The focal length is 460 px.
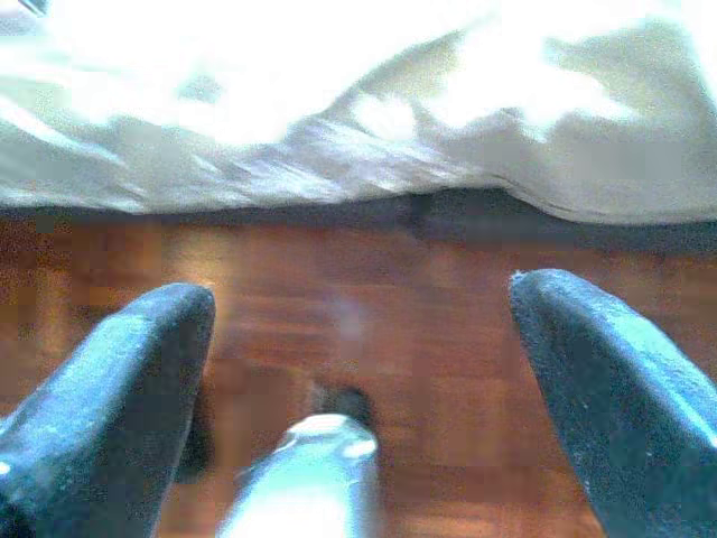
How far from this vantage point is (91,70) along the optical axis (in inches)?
9.79

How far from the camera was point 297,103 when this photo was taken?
256 mm

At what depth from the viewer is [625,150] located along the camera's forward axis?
0.906 feet

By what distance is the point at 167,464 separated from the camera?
0.08 m

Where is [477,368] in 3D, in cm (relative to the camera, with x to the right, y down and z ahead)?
(17.9, 14.9, 65.7)

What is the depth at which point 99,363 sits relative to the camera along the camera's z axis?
6.5cm

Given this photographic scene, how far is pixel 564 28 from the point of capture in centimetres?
22.9

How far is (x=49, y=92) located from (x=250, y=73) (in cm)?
12.0

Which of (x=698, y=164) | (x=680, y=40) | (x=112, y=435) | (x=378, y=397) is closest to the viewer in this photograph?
(x=112, y=435)

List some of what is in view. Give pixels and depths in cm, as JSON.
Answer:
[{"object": "bedsheet", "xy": [337, 135], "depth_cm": 28.1}]

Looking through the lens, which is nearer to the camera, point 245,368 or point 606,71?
point 606,71

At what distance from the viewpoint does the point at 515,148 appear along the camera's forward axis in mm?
285

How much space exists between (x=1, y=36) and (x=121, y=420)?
27.9cm

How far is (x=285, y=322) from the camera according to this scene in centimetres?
66.4

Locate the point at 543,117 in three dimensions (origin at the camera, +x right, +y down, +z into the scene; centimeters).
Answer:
(10.9, -8.7, 25.8)

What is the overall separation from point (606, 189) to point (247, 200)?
278 mm

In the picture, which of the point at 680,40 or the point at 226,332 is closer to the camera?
the point at 680,40

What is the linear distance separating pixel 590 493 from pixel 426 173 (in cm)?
27.7
